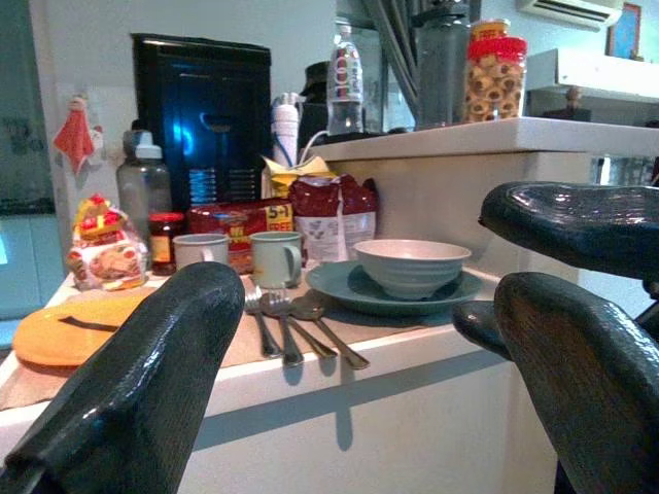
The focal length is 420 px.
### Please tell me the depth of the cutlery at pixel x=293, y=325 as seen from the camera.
Depth: 48.8 cm.

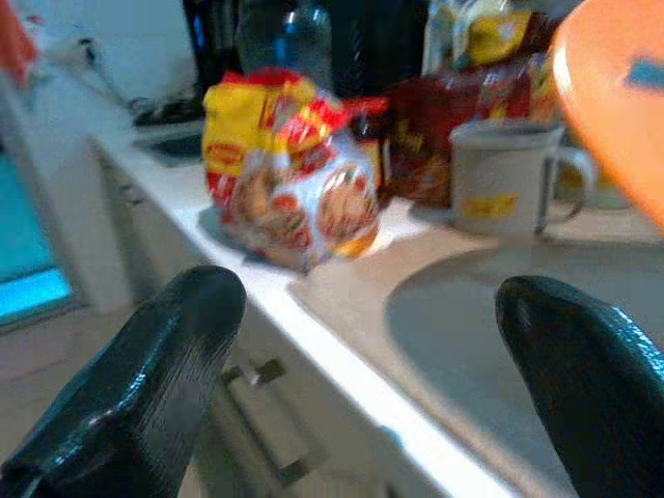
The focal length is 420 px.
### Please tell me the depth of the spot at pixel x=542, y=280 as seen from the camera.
Depth: 9.0 cm.

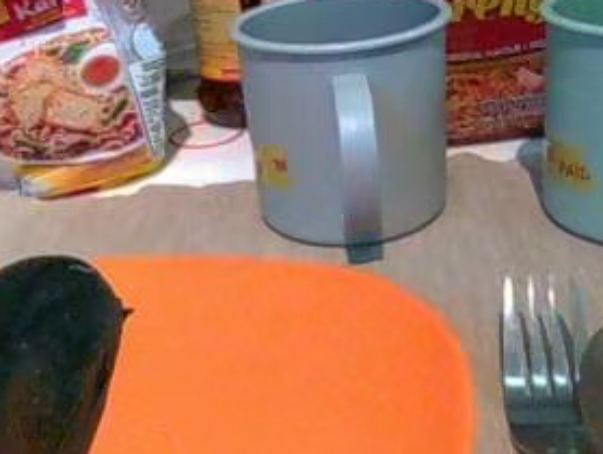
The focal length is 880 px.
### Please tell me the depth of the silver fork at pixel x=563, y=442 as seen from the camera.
Depth: 22.0 cm.

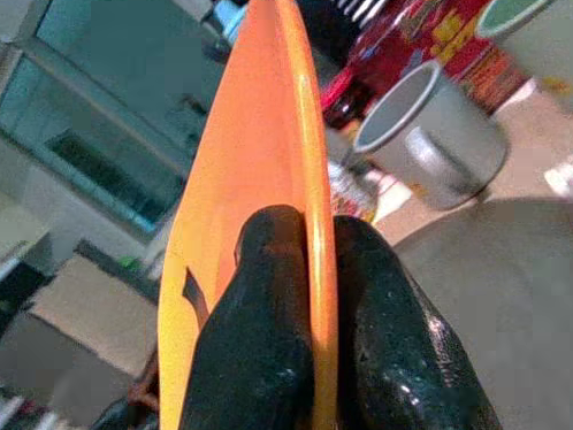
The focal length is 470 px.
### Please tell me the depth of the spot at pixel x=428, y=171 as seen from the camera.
Depth: 31.4 cm.

